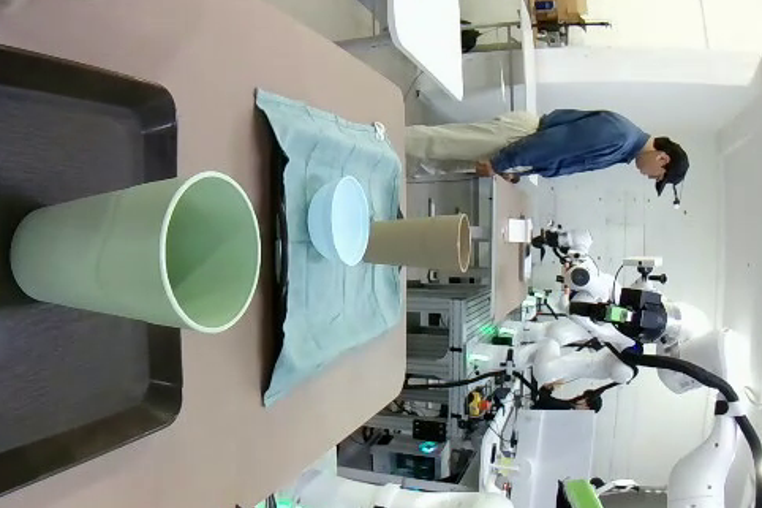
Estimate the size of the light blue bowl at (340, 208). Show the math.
Real size ~ 11.1 cm
Edge pixels: (339, 179), (339, 261)
Size in pixels = 261 - 179 = 82 px
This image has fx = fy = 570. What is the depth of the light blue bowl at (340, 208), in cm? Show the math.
Depth = focal length * real size / size in pixels = 570 * 11.1 / 82 = 77.2 cm
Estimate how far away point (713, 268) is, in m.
5.09
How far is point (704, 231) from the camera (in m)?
5.12
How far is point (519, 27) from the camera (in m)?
4.94
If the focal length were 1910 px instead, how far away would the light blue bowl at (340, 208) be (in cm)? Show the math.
Depth = focal length * real size / size in pixels = 1910 * 11.1 / 82 = 258.5 cm
